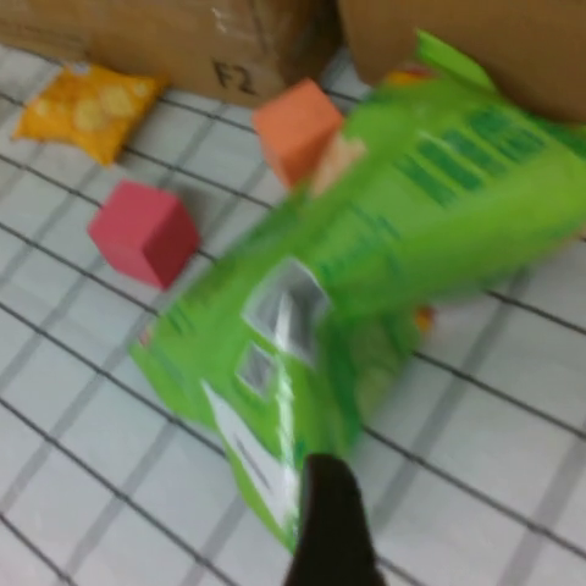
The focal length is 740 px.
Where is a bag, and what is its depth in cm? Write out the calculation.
Location: (379, 232)
Edges: (221, 437), (517, 107)
Apparent span = √((517 − 221)² + (437 − 107)²) = 443 px
True span ≈ 16.1 cm
Depth = focal length × true span / apparent span = 740 × 16.1 / 443 = 26.9 cm
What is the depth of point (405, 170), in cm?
26.2
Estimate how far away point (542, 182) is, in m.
0.249
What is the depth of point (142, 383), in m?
0.347
